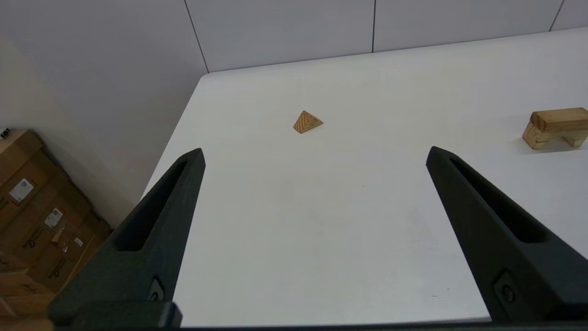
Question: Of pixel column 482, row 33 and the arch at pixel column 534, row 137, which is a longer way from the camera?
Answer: pixel column 482, row 33

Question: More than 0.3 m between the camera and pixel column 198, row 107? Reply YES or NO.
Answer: YES.

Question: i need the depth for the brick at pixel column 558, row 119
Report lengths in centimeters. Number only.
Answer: 37.3

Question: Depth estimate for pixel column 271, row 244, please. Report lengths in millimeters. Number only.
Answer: 341

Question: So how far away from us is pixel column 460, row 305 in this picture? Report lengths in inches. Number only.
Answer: 10.6

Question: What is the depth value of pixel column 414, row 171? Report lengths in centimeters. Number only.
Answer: 40.1

